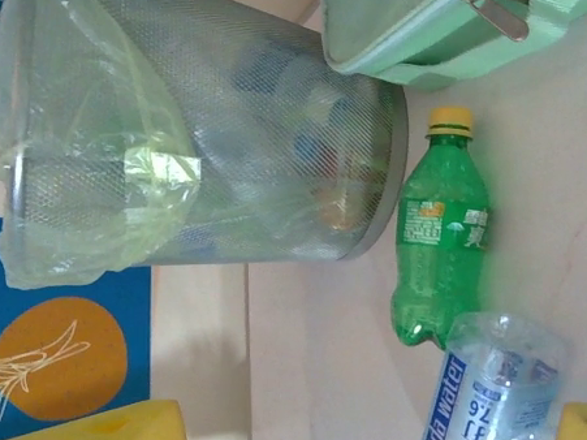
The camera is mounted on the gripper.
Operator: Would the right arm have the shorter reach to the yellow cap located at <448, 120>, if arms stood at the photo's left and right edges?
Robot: Yes
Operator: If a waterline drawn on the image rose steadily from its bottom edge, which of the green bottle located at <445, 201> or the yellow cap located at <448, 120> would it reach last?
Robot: The yellow cap
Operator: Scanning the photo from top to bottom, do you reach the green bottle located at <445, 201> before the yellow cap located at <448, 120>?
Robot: No
